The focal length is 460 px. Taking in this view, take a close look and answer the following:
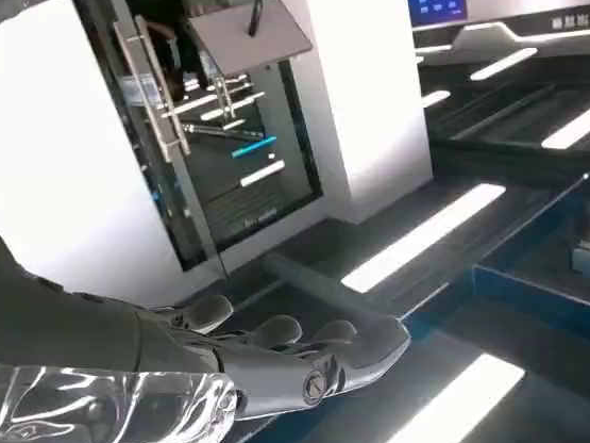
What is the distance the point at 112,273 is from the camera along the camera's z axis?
9.337 feet

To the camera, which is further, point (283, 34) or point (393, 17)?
point (393, 17)

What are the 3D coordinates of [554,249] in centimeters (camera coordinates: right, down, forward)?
(138.6, 15.0, 247.4)

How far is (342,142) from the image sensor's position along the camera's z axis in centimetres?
331.2

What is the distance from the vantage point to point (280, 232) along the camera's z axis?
357.0cm

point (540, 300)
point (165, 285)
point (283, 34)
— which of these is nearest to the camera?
point (283, 34)

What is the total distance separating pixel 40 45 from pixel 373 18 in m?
2.153

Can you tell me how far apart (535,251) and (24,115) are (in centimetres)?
287.3

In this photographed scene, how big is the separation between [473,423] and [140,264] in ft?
6.968

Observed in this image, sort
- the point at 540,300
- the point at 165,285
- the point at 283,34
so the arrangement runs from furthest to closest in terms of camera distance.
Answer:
the point at 165,285 → the point at 540,300 → the point at 283,34

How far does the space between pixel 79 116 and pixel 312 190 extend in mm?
1831

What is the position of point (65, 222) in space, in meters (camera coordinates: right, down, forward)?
(-1.342, 0.003, 2.648)

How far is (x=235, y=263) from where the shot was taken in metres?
3.376

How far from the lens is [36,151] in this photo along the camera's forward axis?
2514 millimetres

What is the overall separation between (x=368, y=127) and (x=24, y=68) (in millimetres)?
2236

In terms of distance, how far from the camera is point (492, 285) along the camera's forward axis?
231.8 cm

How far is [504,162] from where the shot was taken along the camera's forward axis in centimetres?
349.3

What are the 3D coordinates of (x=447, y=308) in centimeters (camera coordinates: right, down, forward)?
(74.4, 42.5, 227.3)

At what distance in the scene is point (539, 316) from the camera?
7.213 feet

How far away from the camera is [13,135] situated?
243.5 cm

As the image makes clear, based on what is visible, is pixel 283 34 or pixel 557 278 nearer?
pixel 283 34

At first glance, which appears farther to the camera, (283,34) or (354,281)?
(354,281)

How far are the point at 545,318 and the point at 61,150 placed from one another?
2.695 meters
